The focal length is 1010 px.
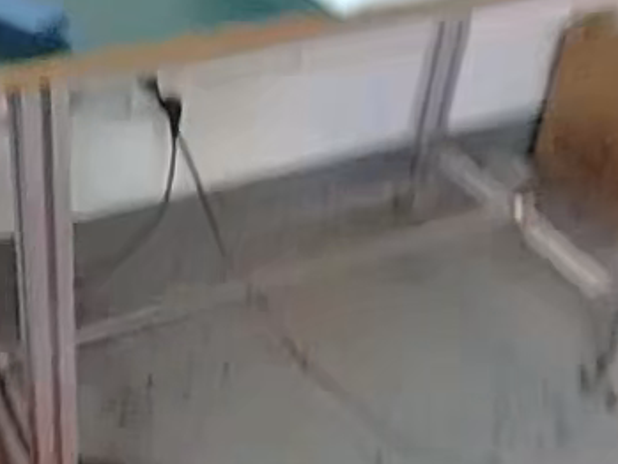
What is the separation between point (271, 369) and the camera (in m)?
1.410

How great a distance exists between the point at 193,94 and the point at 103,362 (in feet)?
1.624

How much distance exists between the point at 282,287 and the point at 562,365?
419mm

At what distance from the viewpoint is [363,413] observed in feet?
4.607

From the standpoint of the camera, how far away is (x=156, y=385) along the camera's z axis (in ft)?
4.574

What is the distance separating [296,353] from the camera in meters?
1.511

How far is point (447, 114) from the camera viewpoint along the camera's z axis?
164.4 centimetres

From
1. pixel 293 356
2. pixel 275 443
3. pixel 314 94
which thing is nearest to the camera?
pixel 275 443

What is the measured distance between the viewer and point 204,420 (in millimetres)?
1359

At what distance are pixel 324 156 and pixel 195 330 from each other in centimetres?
42.7

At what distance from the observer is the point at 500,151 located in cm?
182.8

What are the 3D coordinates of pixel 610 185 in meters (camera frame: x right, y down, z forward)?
(0.491, -0.081, 1.759)

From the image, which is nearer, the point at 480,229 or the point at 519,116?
the point at 480,229

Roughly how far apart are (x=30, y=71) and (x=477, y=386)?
88.8cm

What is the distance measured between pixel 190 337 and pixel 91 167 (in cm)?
27.9

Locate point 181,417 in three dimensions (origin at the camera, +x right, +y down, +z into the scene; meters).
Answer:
(-0.174, 0.248, 1.364)

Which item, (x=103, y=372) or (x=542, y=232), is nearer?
(x=103, y=372)

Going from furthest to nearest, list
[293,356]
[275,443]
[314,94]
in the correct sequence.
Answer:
1. [314,94]
2. [293,356]
3. [275,443]

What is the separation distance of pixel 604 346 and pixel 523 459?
0.228 metres

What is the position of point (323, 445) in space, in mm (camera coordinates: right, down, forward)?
(15, 283, 1380)

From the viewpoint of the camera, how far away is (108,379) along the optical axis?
140.0cm

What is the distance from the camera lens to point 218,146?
1696 millimetres
